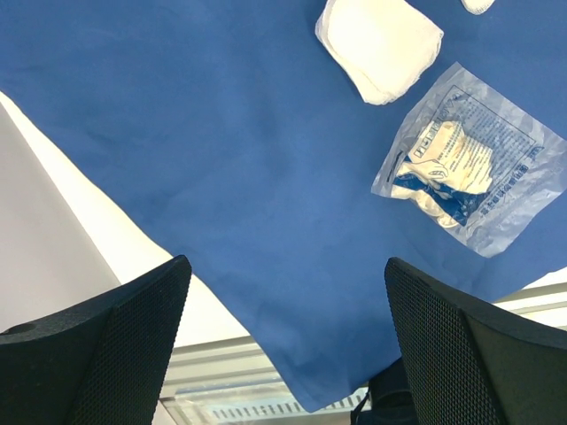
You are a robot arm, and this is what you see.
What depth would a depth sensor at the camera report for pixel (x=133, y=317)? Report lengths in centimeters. 9.6 cm.
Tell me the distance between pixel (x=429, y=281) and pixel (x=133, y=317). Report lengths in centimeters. 9.1 cm.
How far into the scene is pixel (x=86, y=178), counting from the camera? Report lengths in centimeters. 31.6 cm.
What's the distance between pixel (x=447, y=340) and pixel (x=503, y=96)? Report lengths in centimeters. 21.6 cm.
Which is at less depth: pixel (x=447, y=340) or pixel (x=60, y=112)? Pixel (x=447, y=340).
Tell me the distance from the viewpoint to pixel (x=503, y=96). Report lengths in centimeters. 23.8 cm.
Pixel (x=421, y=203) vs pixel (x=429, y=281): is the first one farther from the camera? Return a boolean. True
